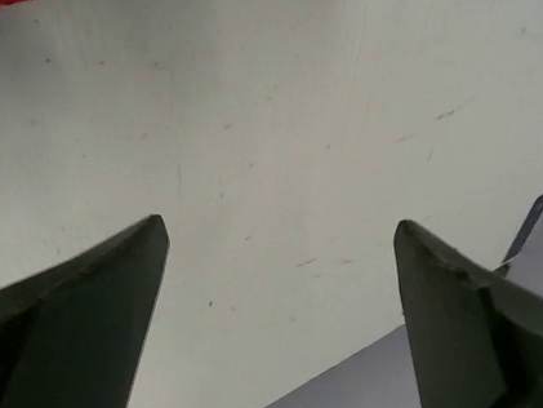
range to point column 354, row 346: 48.9 centimetres
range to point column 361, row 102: 26.6 centimetres
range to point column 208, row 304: 31.2 centimetres
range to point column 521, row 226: 53.0 centimetres
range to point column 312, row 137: 26.4 centimetres
